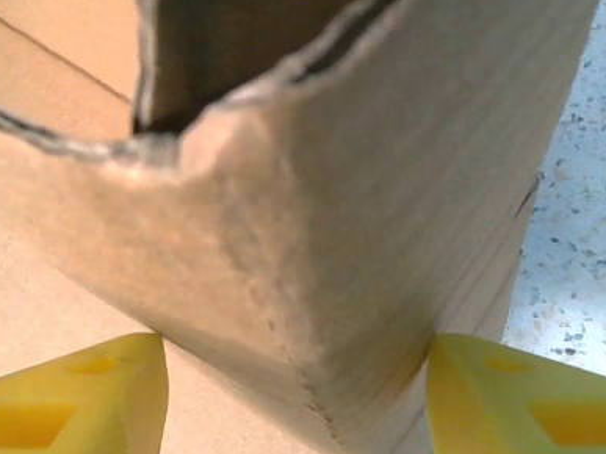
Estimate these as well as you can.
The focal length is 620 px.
The sideways correction needed to align the end effector with the box at (x=362, y=193) is 0.005 meters right.
